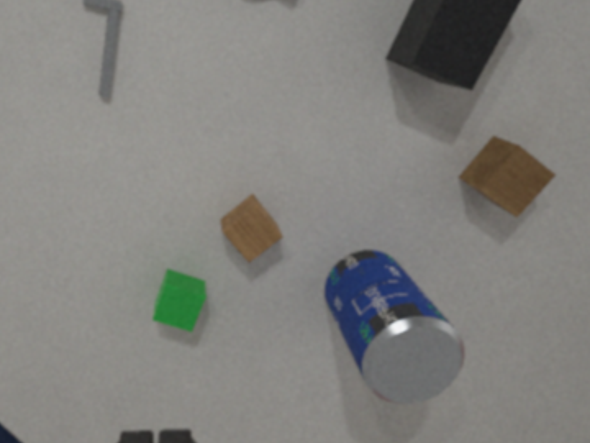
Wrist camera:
Operator: Which of the cube @ (179, 301) and the can @ (392, 328) is at the greater distance from the camera?
Robot: The cube
Operator: Depth-wise, point (161, 419) or the block @ (249, 228): which comes first?
Robot: The block @ (249, 228)
Operator: The hex key @ (110, 36) vs point (408, 125), which is nearer the lens?
Robot: The hex key @ (110, 36)
